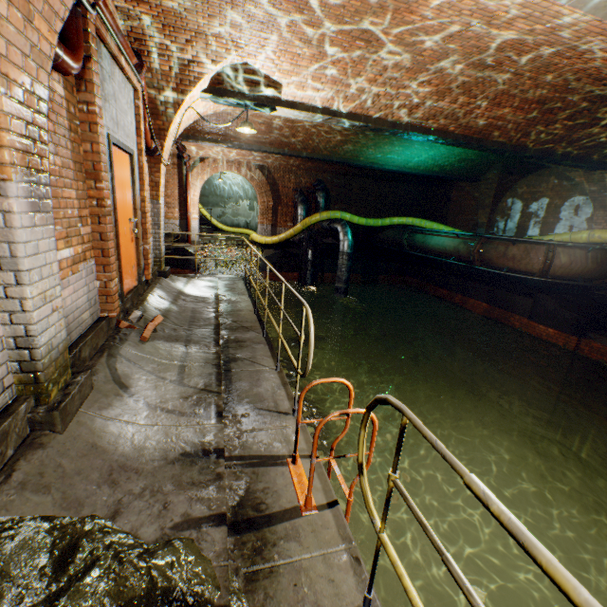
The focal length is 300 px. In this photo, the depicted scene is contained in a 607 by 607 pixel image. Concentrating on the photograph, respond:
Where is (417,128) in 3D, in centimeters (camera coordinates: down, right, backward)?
(-427, 279, -741)

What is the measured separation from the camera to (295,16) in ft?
13.9

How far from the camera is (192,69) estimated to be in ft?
17.6

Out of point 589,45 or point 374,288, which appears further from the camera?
point 374,288

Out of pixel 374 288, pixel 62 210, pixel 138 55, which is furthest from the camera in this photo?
pixel 374 288

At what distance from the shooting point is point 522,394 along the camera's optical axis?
1095 cm

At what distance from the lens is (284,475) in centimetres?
258

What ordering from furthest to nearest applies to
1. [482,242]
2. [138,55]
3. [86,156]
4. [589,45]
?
[482,242] → [138,55] → [589,45] → [86,156]

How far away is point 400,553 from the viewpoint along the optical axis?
283 inches

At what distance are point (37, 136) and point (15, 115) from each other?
24 cm

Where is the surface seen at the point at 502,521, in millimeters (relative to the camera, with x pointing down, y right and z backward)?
(652, 595, -909)

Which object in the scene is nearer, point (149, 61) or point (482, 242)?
point (149, 61)

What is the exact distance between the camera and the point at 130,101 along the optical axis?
4.80 m

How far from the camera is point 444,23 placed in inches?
159

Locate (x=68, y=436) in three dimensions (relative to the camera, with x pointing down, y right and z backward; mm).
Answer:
(1002, -1766, -2283)

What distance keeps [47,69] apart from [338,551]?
381 centimetres

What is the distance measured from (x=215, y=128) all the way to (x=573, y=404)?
14438 millimetres

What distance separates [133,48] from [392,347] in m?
16.3

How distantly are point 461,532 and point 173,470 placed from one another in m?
8.79

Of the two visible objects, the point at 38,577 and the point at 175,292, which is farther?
the point at 175,292

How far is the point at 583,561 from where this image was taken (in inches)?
280

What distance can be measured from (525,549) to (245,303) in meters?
6.79

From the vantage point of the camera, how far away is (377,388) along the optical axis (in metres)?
14.2
